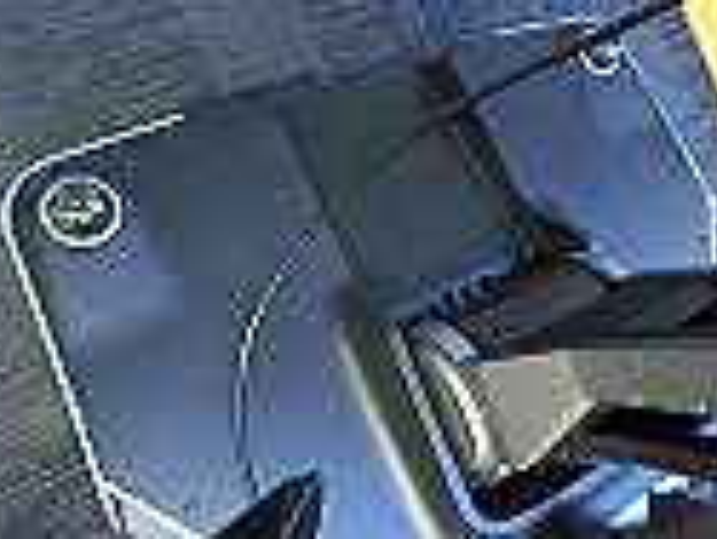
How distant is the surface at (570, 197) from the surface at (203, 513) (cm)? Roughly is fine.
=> 43 centimetres
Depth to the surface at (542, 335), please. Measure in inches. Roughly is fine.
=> 13 inches
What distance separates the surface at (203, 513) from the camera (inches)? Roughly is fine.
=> 14 inches
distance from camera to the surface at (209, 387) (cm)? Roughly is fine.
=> 39 centimetres
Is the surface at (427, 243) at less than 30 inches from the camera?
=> yes
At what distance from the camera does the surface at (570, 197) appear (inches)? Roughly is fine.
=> 20 inches
